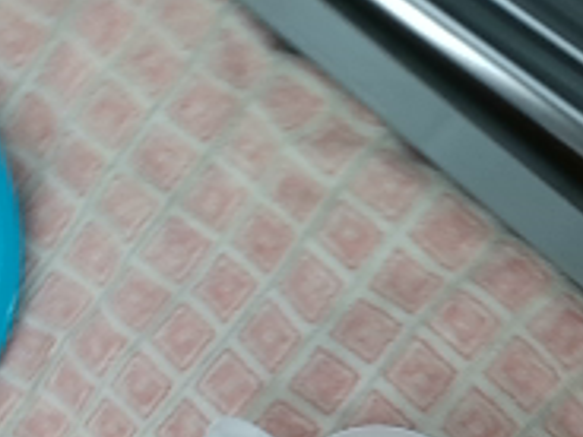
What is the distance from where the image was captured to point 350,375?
31.4 centimetres

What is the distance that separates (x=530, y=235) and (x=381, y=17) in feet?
0.242

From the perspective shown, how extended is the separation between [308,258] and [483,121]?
0.236 feet

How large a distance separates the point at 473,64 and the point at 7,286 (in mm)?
172

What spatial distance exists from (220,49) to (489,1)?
104 mm

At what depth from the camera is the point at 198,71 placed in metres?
0.307

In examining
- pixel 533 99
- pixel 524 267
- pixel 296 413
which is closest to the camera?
pixel 533 99

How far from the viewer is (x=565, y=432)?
29.7 cm

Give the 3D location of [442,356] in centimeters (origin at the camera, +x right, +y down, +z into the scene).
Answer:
(4.7, 4.3, 30.6)

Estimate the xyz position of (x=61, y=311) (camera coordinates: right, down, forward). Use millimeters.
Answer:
(-79, 32, 337)

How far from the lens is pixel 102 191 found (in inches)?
12.64

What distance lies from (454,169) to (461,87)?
2.3 cm

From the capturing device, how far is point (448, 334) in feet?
0.997

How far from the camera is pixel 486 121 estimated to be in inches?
10.78

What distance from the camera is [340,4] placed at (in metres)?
0.273

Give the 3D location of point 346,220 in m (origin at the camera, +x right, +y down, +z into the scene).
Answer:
(0.017, 0.000, 0.299)

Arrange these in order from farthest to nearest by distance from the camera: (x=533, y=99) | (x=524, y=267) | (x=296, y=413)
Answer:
1. (x=296, y=413)
2. (x=524, y=267)
3. (x=533, y=99)

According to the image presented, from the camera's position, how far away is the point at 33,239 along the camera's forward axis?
33.2cm

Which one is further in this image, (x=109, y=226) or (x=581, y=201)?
(x=109, y=226)

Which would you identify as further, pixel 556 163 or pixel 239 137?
pixel 239 137

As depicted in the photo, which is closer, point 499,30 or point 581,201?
point 581,201

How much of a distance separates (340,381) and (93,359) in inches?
3.37

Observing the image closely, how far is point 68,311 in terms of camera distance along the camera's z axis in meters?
0.337
